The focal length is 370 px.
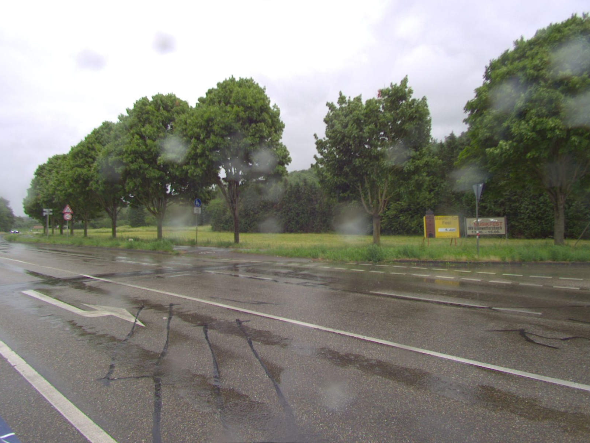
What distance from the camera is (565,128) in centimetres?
1713

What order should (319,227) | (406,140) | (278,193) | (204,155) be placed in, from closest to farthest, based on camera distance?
(406,140) → (204,155) → (319,227) → (278,193)

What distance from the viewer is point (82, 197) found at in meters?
40.0

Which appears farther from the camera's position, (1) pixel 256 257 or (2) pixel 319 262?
(1) pixel 256 257

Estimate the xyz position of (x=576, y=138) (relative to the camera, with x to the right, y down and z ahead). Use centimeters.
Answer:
(1213, -346, 1680)

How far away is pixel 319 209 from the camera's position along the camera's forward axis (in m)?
56.3

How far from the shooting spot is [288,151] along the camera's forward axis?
78.8 ft

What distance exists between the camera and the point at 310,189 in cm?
5922

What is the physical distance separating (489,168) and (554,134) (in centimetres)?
460

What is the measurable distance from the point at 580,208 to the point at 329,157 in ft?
95.4

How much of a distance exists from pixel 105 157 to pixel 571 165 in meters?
32.3

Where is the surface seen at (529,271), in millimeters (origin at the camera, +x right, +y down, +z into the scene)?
(8878, 1832, 14679)

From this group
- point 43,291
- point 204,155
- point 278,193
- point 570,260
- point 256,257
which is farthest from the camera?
point 278,193

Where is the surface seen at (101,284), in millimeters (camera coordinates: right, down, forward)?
(-4827, 1518, 8846)

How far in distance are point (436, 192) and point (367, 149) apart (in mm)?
26297

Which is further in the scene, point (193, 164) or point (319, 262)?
point (193, 164)

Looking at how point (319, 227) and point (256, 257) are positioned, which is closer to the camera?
point (256, 257)

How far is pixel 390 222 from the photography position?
47830 millimetres

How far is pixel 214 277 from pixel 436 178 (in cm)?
4088

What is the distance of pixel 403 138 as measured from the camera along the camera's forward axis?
20067 mm

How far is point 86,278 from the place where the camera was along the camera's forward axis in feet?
33.7

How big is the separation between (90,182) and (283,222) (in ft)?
105

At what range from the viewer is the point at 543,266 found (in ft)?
47.6
